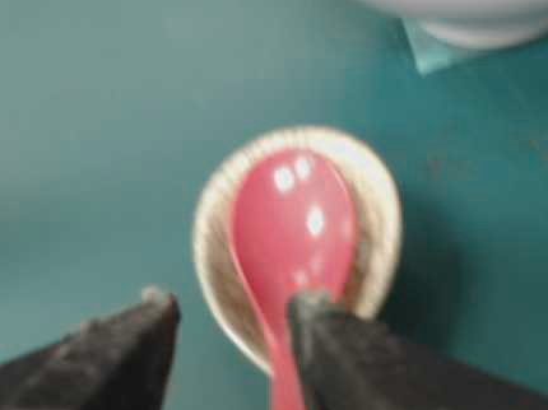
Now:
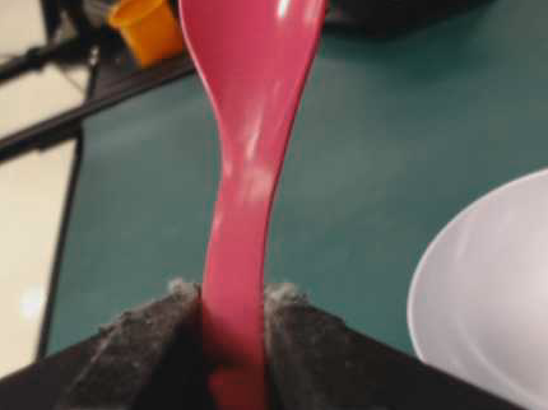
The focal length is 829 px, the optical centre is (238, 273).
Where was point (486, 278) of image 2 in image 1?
out of view
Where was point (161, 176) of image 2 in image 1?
out of view
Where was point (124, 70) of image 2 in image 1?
out of view
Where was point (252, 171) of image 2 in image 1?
moved
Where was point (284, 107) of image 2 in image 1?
moved
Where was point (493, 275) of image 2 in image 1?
out of view
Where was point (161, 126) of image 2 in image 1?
out of view
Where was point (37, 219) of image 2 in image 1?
out of view
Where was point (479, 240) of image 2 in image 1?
out of view
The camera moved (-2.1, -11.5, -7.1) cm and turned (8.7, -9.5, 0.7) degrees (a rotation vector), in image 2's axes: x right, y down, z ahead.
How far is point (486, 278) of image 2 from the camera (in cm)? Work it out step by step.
In image 1: out of view, so can't triangulate
Depth: about 40.8 cm
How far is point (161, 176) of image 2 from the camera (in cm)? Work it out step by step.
In image 1: out of view, so can't triangulate
Depth: about 66.6 cm
